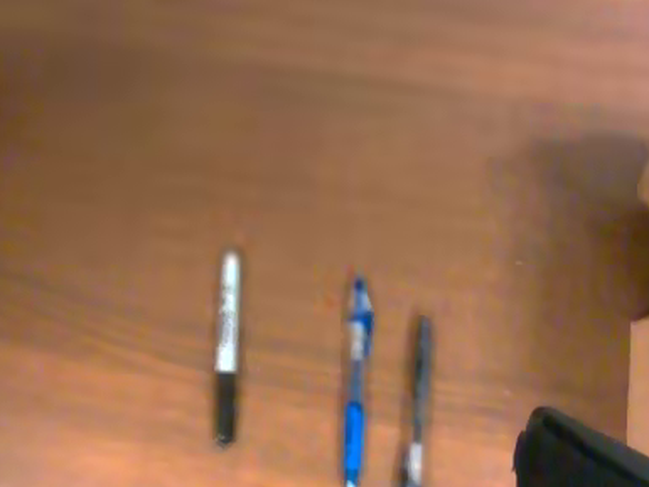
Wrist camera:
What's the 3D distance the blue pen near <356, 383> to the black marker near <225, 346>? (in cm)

~9.5 cm

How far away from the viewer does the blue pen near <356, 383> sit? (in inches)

~15.0 in

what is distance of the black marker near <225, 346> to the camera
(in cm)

~38.0 cm

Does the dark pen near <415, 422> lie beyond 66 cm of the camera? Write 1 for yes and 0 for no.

0

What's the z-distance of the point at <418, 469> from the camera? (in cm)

~36.5 cm

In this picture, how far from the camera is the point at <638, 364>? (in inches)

~15.6 in

